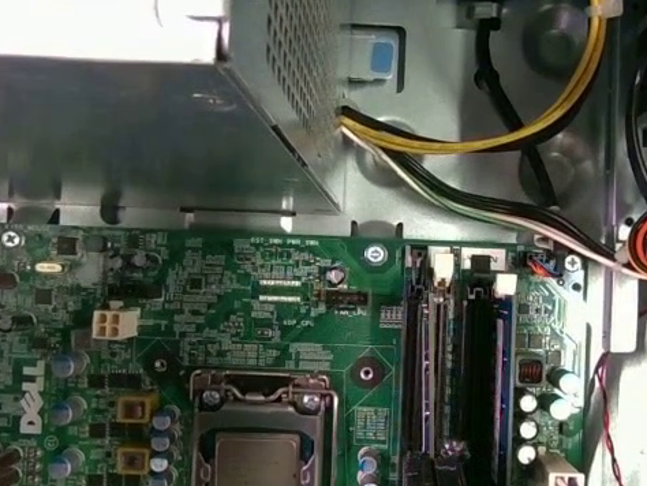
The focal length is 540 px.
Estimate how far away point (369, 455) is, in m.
0.20
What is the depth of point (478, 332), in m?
0.19
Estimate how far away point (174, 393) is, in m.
0.20
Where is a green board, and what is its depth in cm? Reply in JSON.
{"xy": [229, 301], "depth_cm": 19.8}
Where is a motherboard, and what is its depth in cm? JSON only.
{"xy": [178, 392], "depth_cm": 19.7}
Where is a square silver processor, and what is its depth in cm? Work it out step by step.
Pixel: (257, 468)
Opposite edges: (214, 479), (298, 479)
Size in the image = 298 − 214 = 84 px
True size ≈ 2.9 cm
Distance from the camera = focal length × true size ÷ size in the image = 540 × 2.9 ÷ 84 = 18.6 cm
